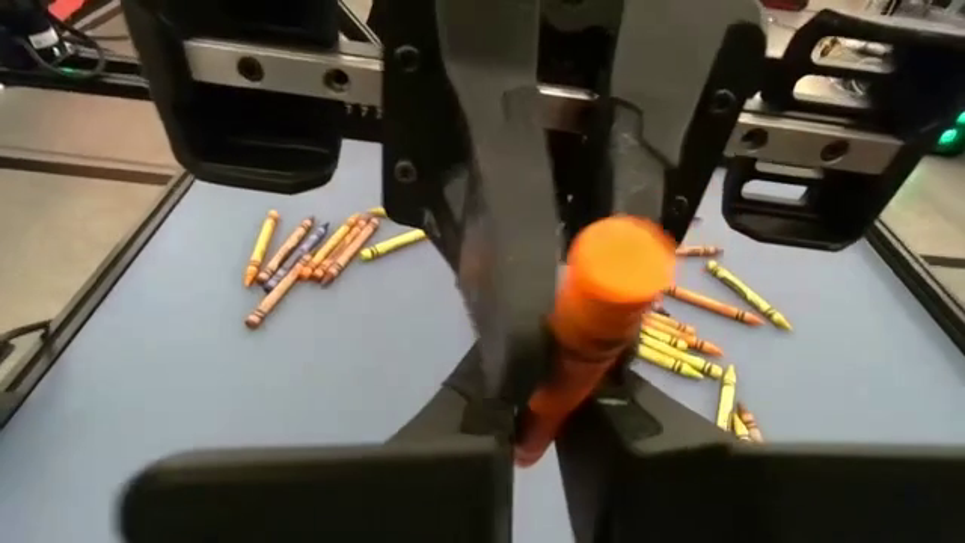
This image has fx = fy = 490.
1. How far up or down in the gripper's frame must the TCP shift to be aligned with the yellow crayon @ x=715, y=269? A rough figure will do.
Down: 110 mm
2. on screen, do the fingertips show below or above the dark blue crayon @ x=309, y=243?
Below
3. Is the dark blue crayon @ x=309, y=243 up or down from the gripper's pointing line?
Down
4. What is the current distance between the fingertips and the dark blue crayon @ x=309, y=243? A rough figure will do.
362 mm
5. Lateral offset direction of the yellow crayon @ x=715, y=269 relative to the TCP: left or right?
Right
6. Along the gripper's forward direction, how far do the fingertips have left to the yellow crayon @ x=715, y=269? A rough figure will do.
346 mm
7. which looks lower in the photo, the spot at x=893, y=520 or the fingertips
The spot at x=893, y=520
